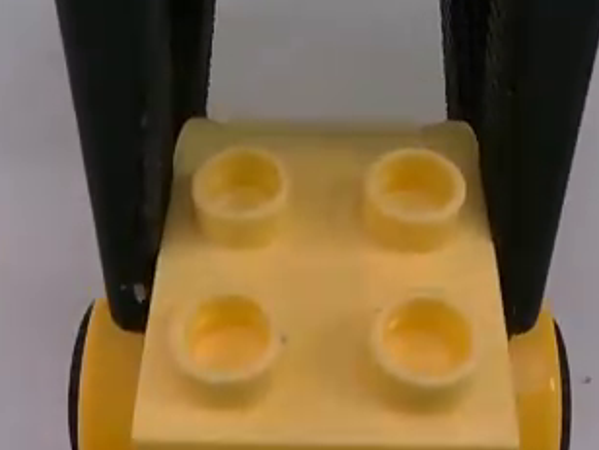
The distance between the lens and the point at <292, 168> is 8.0 cm.
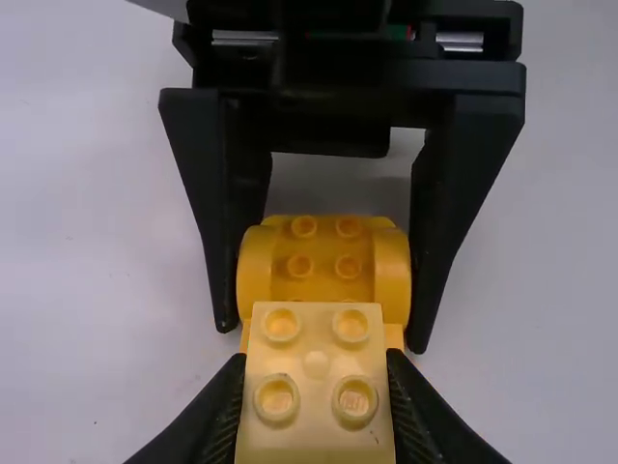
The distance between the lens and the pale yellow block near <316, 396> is 8.2 cm.
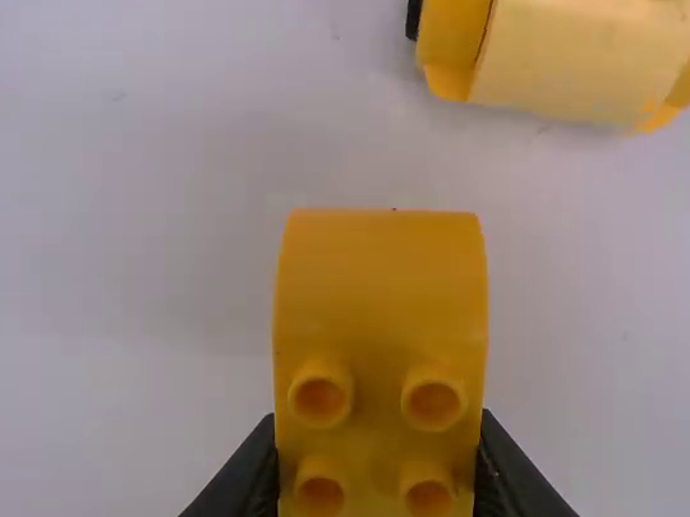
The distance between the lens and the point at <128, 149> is 13.1 cm.
